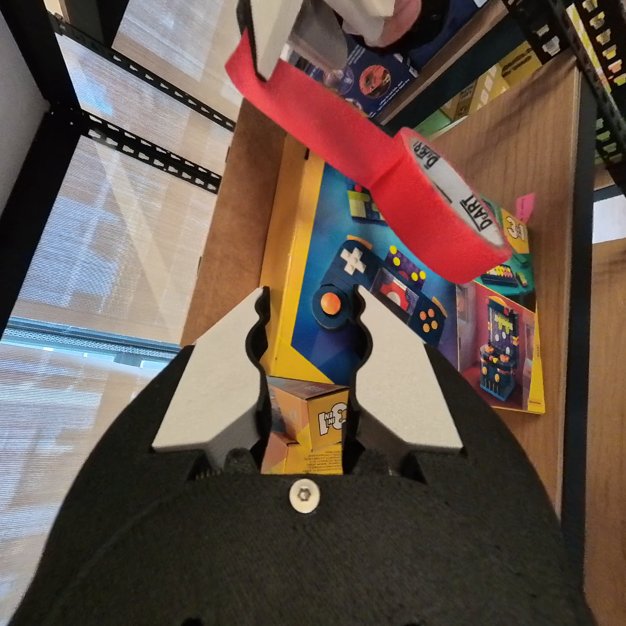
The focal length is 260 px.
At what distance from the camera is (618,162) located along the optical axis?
16.29 inches

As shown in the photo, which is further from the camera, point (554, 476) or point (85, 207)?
point (85, 207)

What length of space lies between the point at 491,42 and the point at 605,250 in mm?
521

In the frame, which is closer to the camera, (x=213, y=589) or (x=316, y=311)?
(x=213, y=589)

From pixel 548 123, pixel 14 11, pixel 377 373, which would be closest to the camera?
pixel 377 373

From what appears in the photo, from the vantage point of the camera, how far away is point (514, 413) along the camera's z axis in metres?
0.255

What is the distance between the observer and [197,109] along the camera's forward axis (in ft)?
2.126

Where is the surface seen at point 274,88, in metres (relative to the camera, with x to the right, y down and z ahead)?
(-0.015, -0.088, 0.103)

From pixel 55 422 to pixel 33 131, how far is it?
55.2 cm

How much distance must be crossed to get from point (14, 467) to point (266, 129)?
715 millimetres

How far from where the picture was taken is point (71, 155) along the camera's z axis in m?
0.532

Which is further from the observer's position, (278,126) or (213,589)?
(278,126)

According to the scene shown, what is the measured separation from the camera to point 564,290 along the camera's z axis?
246 millimetres

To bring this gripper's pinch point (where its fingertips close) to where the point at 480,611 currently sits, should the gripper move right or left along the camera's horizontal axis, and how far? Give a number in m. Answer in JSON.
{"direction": "right", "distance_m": 0.025}

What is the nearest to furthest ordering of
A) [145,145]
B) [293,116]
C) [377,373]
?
[377,373] < [293,116] < [145,145]

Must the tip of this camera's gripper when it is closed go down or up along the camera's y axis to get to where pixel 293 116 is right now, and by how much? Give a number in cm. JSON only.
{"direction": "up", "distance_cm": 6.7}

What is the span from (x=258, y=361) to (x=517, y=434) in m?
0.278

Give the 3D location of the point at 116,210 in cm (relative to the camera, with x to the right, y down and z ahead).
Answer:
(-42.8, -22.3, 57.1)

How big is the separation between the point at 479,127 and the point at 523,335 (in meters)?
0.313

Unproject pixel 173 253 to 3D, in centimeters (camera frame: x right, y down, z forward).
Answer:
(-33.2, -14.1, 62.6)

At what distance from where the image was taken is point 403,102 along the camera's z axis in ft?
1.772

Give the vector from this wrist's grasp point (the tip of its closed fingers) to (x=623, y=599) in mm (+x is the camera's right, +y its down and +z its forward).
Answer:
(563, 533, 322)

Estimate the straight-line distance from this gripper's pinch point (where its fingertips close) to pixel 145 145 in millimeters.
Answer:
685

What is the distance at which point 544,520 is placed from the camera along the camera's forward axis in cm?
5.0

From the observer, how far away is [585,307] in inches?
10.36

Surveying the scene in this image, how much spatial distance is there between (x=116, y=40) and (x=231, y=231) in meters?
0.790

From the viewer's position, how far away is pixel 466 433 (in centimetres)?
6.5
